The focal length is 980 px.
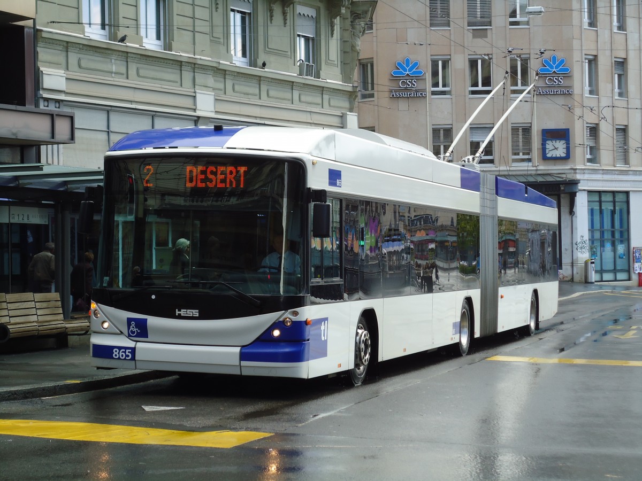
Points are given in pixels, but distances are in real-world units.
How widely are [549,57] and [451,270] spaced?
120ft

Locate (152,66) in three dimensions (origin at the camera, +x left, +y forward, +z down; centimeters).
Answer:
(383, 2233, -396)

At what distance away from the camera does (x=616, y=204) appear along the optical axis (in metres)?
50.7

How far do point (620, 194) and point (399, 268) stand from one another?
40979 mm

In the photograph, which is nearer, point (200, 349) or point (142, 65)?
point (200, 349)

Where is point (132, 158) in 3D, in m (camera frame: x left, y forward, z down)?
(2.01, 10.48, -0.87)

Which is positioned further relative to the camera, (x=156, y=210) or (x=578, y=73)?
(x=578, y=73)

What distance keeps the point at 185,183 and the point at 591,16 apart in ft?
147

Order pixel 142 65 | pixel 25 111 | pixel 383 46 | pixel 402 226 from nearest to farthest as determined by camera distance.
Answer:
1. pixel 402 226
2. pixel 25 111
3. pixel 142 65
4. pixel 383 46

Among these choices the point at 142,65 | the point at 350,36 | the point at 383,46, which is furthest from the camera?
the point at 383,46

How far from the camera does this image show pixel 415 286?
44.2 ft

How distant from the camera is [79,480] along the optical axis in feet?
20.6

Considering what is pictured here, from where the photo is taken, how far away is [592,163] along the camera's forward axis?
50.2 m

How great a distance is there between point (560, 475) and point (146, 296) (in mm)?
5159

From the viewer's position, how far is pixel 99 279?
1061 cm

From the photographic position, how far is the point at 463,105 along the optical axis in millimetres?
49281

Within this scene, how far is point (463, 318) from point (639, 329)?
26.3ft

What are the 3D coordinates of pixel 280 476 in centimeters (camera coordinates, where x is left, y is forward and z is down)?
(26, 642, 154)

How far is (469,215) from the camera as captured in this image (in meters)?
16.3

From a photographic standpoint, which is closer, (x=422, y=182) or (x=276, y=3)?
(x=422, y=182)

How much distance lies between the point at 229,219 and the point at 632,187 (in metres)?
44.5

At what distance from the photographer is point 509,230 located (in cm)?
1902

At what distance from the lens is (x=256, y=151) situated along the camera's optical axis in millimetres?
10164
